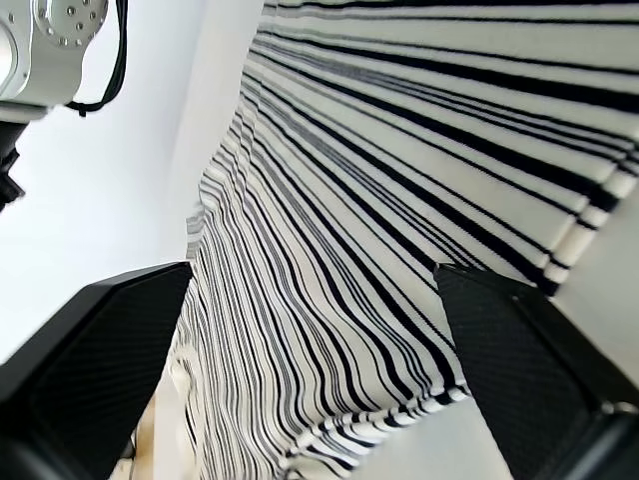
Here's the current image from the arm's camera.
[request] Who's closer to the camera, point [284, 276] or point [505, 118]?
[reply] point [505, 118]
[request] Give me the direct distance from point [450, 165] to point [505, 118]. (Unit: inches)
[reply] 0.8
[request] From the camera, how far is point [284, 122], in inches?
[reply] 8.6
[request] Estimate the camera's range to point [450, 165]. (Unit: inches)
[reply] 4.4
[request] Please estimate how far point [284, 276] lies from point [250, 158]. (Unit: inches)
[reply] 5.1
[request] Could you estimate how far point [473, 35] is from the camera, in inches?
[reply] 4.6
